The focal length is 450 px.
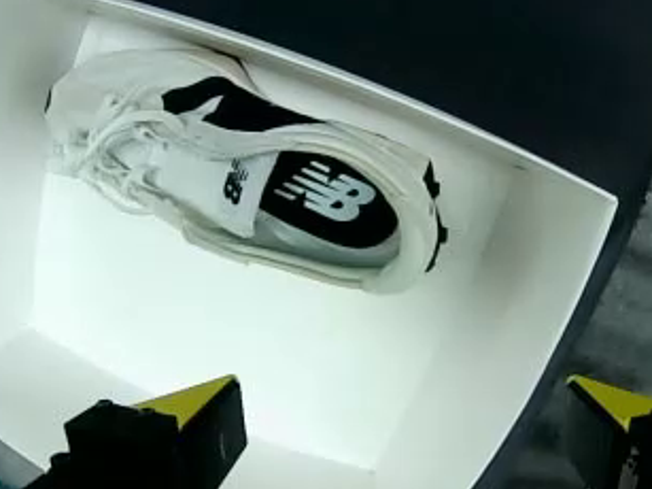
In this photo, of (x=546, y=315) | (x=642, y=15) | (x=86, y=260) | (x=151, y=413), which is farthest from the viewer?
(x=86, y=260)

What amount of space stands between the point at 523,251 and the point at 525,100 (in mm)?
120

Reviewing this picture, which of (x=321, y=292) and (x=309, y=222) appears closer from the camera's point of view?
(x=309, y=222)

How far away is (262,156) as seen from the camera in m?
0.230

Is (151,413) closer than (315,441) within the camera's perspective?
Yes

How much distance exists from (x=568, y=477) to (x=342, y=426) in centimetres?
24.6

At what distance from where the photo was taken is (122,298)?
36.0 centimetres

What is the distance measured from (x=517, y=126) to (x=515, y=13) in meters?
0.085

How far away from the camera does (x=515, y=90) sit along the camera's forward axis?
0.286m

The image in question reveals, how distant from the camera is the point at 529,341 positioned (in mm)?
204

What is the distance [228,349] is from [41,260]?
201mm

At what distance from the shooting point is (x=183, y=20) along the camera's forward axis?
17.2cm

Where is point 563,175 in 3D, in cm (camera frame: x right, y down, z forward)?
(9.7, -2.8, 16.5)

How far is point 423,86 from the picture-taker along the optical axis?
0.294 meters

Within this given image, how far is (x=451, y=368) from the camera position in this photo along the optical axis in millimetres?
301

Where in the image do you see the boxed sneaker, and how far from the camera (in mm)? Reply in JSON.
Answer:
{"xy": [251, 173], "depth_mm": 229}

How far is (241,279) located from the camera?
0.342 metres

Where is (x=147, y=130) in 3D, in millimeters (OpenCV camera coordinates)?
(-102, -61, 234)
